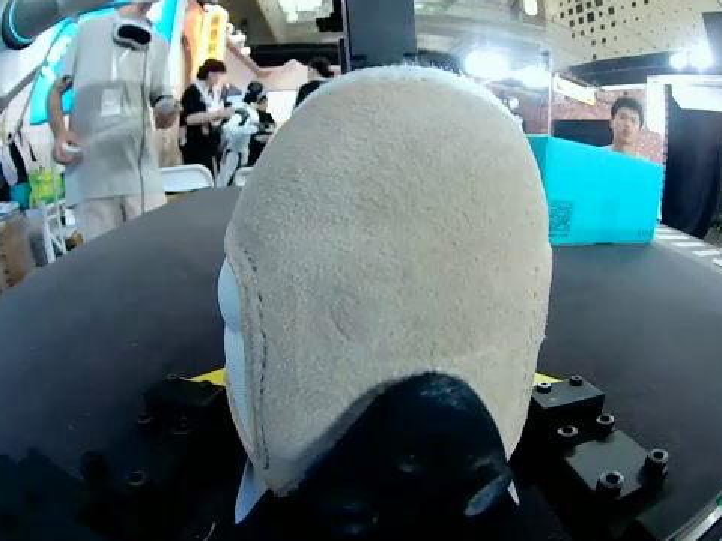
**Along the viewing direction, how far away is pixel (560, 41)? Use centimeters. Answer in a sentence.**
It's about 415.8 centimetres away.

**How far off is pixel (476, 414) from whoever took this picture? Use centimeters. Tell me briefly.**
Depth: 5.0 centimetres.

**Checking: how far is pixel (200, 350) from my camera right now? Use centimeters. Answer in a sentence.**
It's about 16.7 centimetres away.

